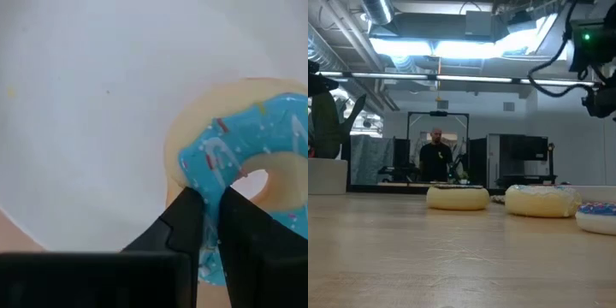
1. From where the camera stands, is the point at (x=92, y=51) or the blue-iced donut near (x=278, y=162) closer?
The blue-iced donut near (x=278, y=162)
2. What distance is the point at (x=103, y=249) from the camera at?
160 mm
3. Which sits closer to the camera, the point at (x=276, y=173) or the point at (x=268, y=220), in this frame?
The point at (x=268, y=220)
